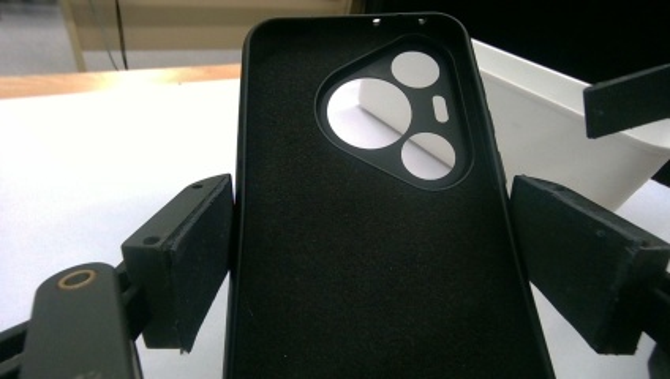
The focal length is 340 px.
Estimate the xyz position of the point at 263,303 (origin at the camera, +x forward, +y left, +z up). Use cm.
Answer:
(8.8, 1.8, -2.9)

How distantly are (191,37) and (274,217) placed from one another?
5.481ft

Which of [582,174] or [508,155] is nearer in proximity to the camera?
[582,174]

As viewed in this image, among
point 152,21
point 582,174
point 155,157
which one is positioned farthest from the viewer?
point 152,21

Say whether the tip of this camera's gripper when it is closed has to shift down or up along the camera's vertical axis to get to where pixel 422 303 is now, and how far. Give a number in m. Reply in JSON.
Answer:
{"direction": "down", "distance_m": 0.027}

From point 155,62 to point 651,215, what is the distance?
169.6cm

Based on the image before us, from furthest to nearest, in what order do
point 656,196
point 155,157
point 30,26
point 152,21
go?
point 30,26
point 152,21
point 656,196
point 155,157

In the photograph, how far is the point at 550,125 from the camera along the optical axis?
248 mm

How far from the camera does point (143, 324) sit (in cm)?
6.4

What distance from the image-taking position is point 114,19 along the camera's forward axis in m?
1.275

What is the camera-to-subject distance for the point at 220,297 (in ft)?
0.592

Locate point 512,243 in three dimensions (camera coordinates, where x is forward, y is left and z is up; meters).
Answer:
(0.091, -0.047, -0.014)

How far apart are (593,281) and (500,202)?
3.2 cm

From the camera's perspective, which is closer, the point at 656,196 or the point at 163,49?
the point at 656,196

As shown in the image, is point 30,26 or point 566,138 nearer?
point 566,138

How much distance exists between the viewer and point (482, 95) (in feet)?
0.337

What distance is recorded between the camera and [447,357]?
3.27 inches

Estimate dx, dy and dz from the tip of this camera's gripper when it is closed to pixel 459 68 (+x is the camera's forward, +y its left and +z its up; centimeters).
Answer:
(0.1, -3.1, 4.2)

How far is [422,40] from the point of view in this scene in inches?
4.61

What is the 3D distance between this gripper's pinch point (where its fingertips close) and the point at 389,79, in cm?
4.0

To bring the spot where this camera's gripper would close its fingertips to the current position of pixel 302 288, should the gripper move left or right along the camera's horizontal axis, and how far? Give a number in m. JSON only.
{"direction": "left", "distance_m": 0.018}

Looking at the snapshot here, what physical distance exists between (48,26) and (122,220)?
2.674 m

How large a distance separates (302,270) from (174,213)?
0.035m

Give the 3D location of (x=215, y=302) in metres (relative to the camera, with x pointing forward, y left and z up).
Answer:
(0.178, 0.062, -0.059)

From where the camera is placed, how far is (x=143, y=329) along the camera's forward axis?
0.064 metres

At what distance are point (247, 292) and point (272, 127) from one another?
1.92 inches

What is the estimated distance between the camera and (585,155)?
0.237 meters
